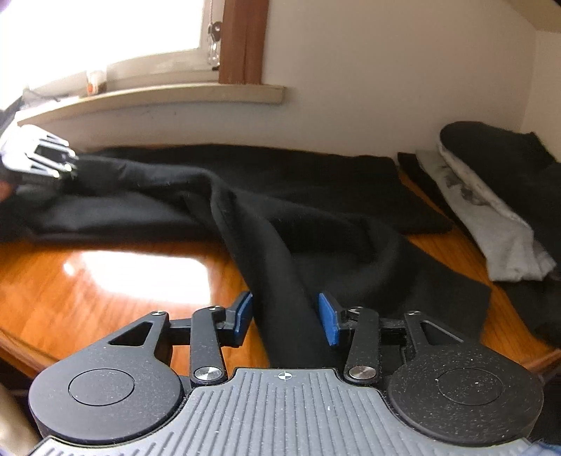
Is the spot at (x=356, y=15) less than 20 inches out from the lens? Yes.
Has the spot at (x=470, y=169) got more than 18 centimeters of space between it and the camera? Yes.
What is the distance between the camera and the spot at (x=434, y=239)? 26.8 centimeters.
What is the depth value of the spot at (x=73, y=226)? 20.2 centimeters.
